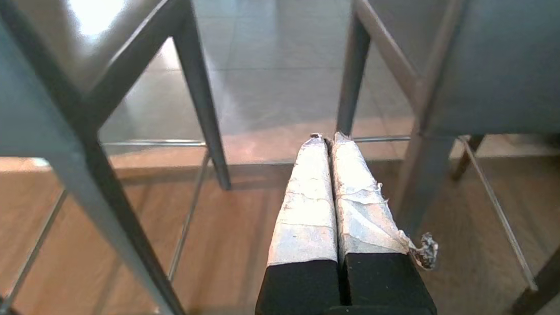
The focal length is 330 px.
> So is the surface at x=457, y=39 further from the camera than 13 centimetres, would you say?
Yes
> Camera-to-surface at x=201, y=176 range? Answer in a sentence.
The range from the camera to the surface at x=201, y=176 is 83 centimetres.
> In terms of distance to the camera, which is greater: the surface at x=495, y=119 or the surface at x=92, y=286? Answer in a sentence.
In this photo, of the surface at x=495, y=119 and the surface at x=92, y=286, the more distant one is the surface at x=92, y=286.
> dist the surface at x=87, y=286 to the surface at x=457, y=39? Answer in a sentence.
The vector from the surface at x=87, y=286 to the surface at x=457, y=39 has a length of 90 centimetres.
